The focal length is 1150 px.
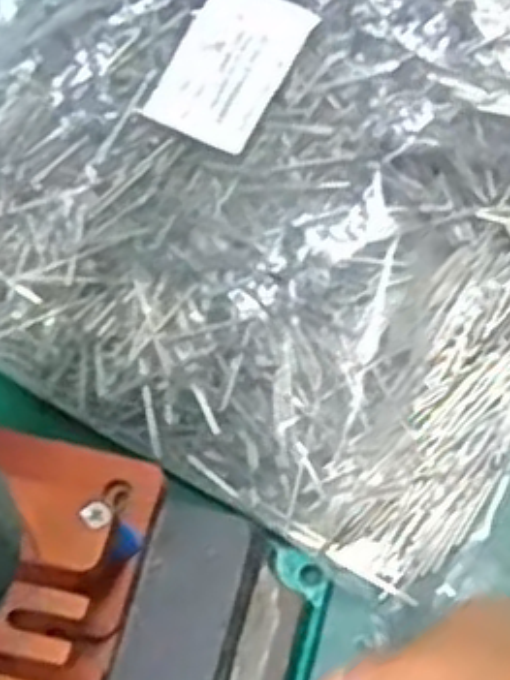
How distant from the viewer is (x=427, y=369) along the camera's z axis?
408 millimetres

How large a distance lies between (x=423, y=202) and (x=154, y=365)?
0.366 ft

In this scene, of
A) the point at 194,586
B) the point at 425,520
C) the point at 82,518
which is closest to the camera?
the point at 82,518

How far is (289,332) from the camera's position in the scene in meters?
0.40

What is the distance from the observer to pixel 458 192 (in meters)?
0.41

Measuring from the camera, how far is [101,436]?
414mm

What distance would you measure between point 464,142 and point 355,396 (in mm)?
99

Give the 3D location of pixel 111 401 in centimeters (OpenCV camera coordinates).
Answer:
(-4.9, 2.2, 40.5)

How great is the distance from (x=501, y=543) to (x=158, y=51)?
210 millimetres

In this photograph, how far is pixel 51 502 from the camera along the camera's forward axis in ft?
1.00

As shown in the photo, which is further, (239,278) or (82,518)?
(239,278)

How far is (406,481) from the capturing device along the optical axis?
0.40 m

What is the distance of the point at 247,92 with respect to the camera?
40.0 cm

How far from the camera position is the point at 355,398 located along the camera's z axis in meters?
0.40

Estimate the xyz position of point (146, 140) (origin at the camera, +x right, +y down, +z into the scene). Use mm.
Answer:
(-36, -68, 412)

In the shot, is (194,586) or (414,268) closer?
(194,586)

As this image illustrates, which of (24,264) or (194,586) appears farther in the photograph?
(24,264)

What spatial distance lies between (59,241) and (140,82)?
2.45 inches

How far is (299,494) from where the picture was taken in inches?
15.54

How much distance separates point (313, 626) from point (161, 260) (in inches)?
5.36

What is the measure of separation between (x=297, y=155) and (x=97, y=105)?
7.1 centimetres

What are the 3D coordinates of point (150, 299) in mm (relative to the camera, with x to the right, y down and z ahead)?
(-35, -13, 406)

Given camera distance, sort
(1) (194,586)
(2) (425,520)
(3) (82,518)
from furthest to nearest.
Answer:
(2) (425,520) → (1) (194,586) → (3) (82,518)
